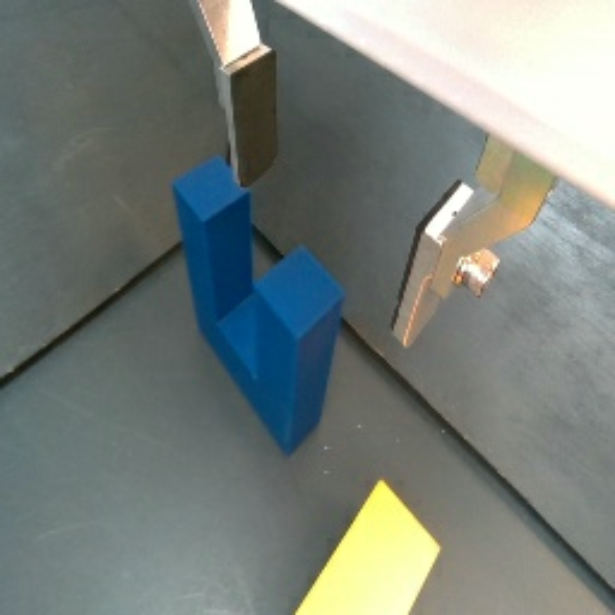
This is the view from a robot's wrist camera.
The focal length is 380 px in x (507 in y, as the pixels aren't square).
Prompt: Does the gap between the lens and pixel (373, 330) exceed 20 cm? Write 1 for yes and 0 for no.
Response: 1

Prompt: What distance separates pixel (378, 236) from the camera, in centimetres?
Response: 27.2

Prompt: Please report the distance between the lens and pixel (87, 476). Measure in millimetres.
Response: 223

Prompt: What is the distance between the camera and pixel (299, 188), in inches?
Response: 11.9

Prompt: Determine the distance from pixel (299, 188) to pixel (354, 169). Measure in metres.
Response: 0.047

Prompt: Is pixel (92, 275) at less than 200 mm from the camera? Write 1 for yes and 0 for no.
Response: 0

